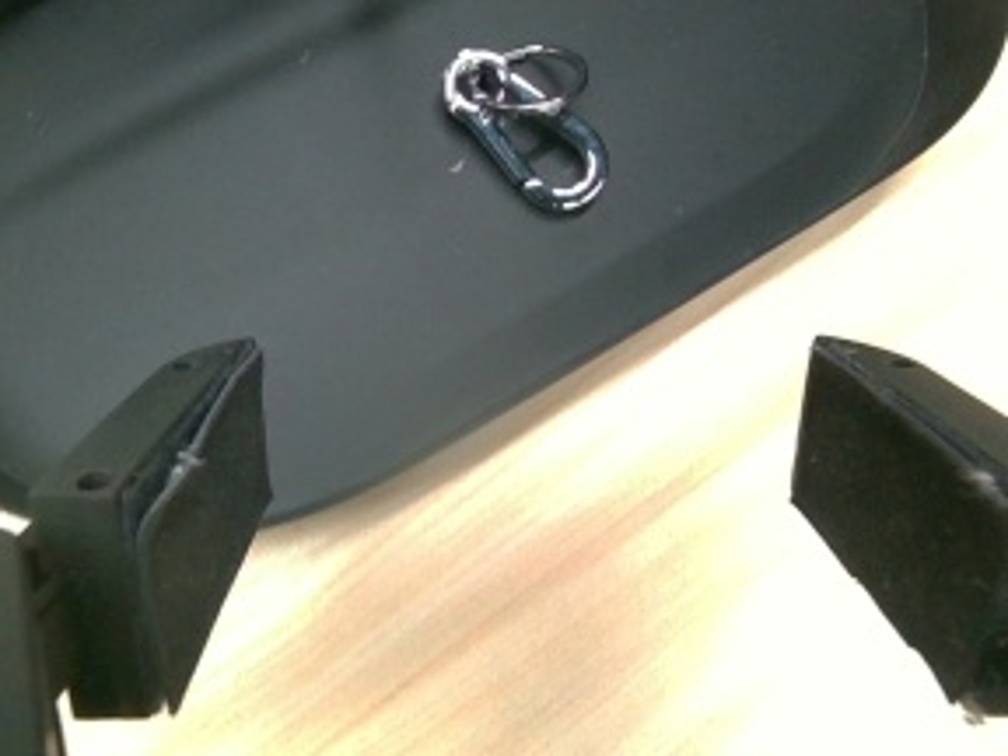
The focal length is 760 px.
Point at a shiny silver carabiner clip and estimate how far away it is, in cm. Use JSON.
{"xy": [491, 96], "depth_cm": 19.7}
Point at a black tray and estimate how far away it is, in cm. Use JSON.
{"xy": [131, 162], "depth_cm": 18.2}
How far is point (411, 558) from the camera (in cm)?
17.1
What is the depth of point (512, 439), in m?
0.180
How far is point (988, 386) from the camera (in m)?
0.201
